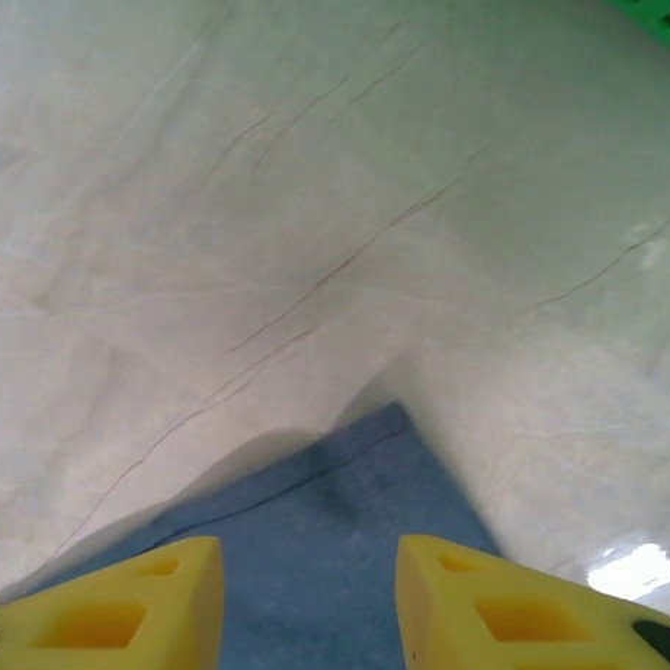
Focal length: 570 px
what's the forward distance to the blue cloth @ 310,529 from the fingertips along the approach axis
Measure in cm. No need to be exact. Around 3 cm to go.
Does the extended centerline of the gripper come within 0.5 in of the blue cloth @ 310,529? no
